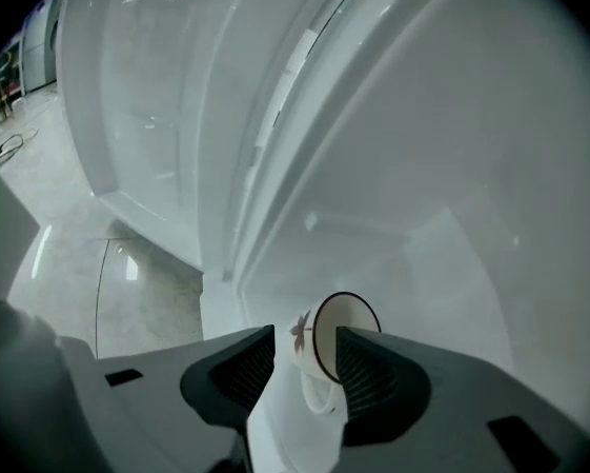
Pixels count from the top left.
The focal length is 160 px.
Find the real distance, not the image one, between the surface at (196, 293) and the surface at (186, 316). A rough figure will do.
It's about 4 cm.
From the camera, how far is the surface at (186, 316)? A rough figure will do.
It's 19 cm away.
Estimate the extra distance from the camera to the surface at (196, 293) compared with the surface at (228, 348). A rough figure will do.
Close to 15 cm.
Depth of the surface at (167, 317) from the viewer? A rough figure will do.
That's 18 cm.
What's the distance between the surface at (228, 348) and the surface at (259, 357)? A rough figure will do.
Close to 2 cm.
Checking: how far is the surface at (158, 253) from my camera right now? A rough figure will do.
Around 23 cm.
